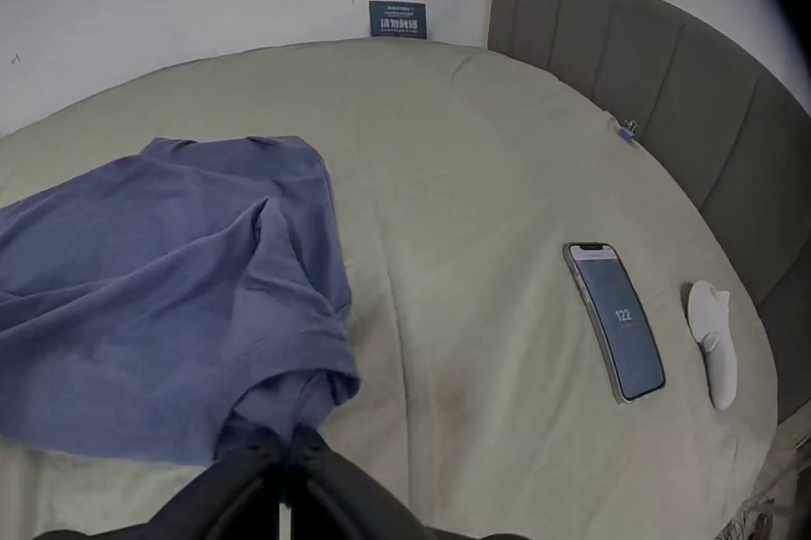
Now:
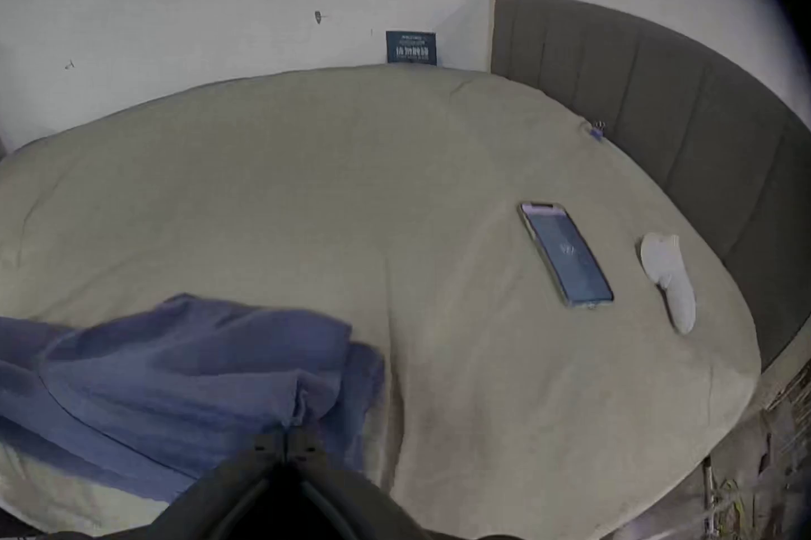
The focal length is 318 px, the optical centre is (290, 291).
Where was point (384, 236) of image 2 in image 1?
[396, 314]
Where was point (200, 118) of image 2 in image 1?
[150, 113]
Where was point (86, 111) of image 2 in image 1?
[38, 107]
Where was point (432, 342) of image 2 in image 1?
[461, 495]
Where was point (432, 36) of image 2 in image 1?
[421, 7]
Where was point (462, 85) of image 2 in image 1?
[462, 64]
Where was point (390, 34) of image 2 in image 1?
[373, 5]
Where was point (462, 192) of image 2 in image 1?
[495, 227]
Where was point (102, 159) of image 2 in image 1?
[39, 172]
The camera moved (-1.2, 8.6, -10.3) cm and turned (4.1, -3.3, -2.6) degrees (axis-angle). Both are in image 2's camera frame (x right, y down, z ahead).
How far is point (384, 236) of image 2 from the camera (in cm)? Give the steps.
Match in image 1: (396, 314)
Lens distortion: small
With the camera's turn undone = (396, 314) rotated by (-4.1, 3.3, 2.6) degrees = (416, 343)
Disparity in y = 343 - 236 = 107 px
Pixels from centre = 343 - 291 = 52 px
Depth = (focal length * move down - pixels from centre * move ahead) / disparity = (318 * 8.6 - 52 * (-10.3)) / 107 = (2734.8 - (-535.6)) / 107 = 3270.4 / 107 = 30.6 cm
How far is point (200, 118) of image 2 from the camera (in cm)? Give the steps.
Match in image 1: (150, 113)
Lens distortion: too large to triangulate
Depth by eye ~ 62.8 cm
